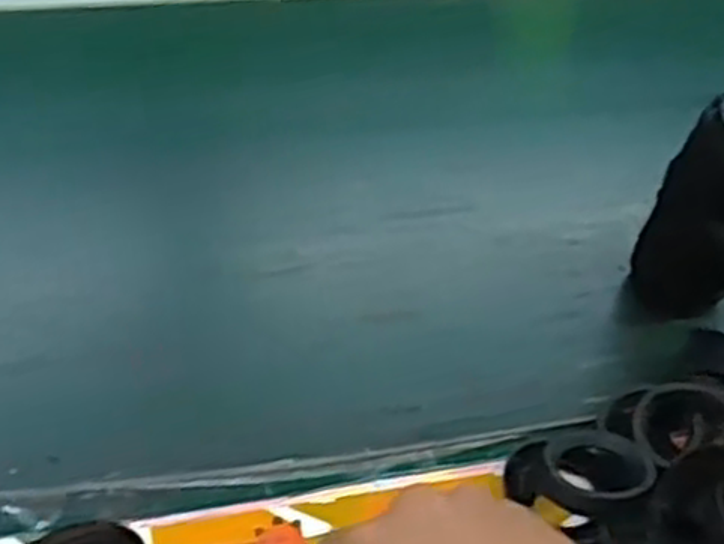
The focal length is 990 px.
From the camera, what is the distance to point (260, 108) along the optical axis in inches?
41.38

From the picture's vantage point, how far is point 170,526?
509mm

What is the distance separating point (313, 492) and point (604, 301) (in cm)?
26.2

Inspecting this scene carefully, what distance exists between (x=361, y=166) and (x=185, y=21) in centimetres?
25.4

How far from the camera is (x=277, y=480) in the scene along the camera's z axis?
1.765ft

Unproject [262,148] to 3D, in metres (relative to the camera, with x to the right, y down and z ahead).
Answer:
(-0.107, -0.133, 1.051)

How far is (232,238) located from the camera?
1015 millimetres

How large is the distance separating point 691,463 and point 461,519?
16.7 cm

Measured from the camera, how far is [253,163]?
3.434ft

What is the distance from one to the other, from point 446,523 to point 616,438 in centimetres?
19.8

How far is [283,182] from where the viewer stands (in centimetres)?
100.6

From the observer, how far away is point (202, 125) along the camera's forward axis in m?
1.052

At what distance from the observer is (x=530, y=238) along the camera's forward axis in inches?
28.40

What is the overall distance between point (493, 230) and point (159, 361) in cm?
41.5

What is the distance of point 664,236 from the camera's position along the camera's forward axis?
0.648 meters

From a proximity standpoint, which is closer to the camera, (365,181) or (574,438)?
(574,438)

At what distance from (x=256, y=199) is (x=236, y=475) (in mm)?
514

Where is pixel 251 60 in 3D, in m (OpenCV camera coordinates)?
(-0.119, -0.227, 1.047)

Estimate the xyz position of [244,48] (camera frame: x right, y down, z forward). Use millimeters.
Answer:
(-127, -241, 1046)
